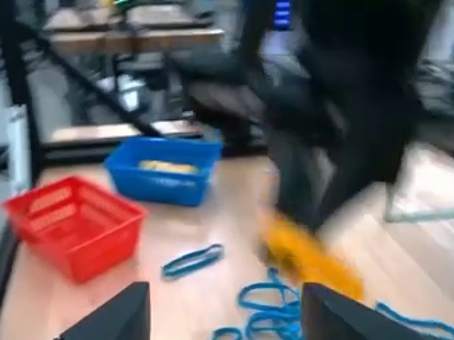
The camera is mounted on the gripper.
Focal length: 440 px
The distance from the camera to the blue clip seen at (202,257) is 53.2cm.
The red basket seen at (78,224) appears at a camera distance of 59.9cm.
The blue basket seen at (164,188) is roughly 15.8cm across.
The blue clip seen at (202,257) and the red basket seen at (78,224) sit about 18.7cm from each other.
